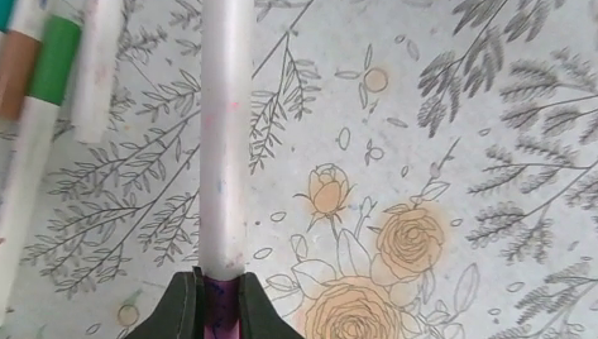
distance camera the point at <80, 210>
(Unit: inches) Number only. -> 8
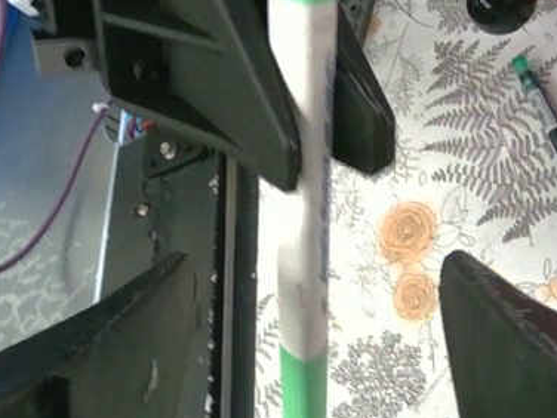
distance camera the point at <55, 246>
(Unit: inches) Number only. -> 24
